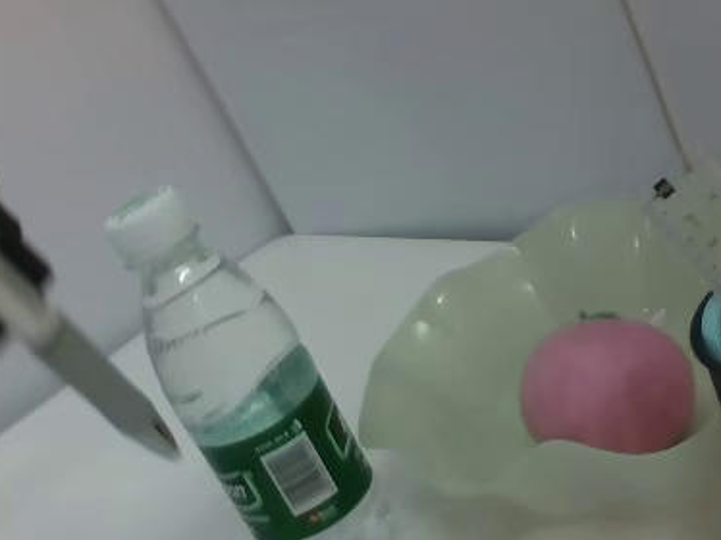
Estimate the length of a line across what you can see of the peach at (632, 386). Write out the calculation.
True size ≈ 6.3 cm
Edge pixels: (524, 377), (695, 392)
Size in pixels = sqrt((695 - 524)^2 + (392 - 377)^2) = 172 px
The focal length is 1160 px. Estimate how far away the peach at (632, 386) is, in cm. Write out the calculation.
Distance = focal length * true size / size in pixels = 1160 * 6.3 / 172 = 42.5 cm
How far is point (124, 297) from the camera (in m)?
0.91
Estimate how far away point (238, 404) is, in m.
0.45
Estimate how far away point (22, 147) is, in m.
0.85
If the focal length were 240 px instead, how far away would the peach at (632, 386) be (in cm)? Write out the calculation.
Distance = focal length * true size / size in pixels = 240 * 6.3 / 172 = 8.8 cm
